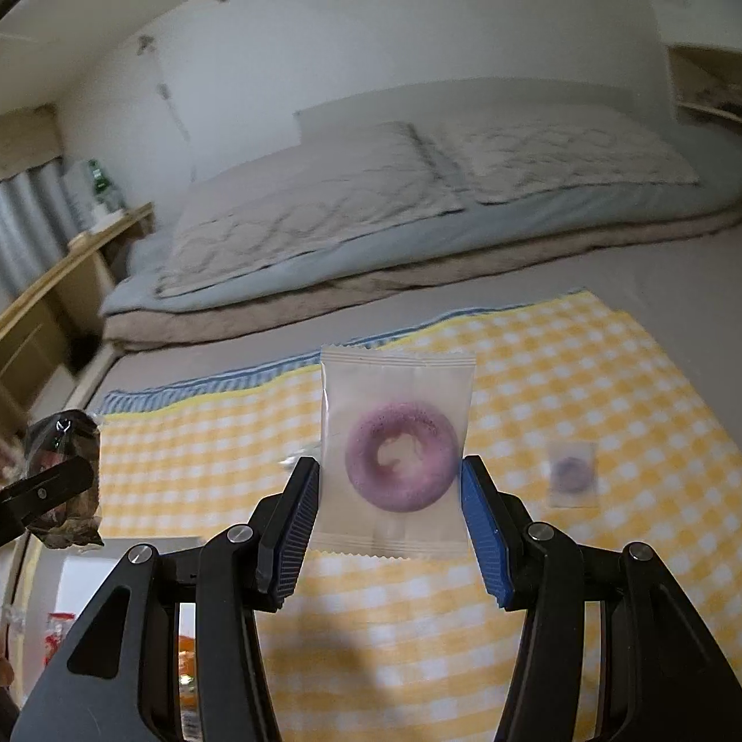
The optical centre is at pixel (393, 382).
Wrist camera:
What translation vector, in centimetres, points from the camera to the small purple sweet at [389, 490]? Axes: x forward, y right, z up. (11.6, 0.1, -3.9)
